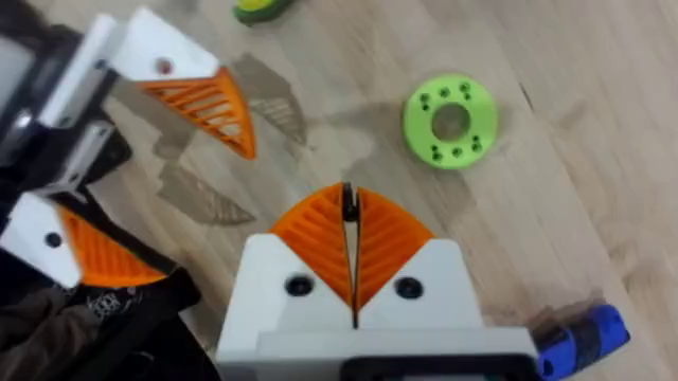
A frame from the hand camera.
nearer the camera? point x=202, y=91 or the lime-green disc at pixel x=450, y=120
point x=202, y=91
